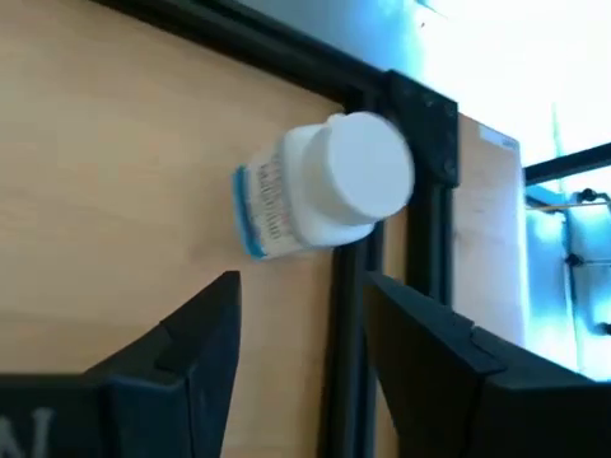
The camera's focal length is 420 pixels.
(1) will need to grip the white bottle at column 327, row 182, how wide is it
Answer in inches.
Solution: 1.9
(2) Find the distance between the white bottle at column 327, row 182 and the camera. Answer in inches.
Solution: 5.6
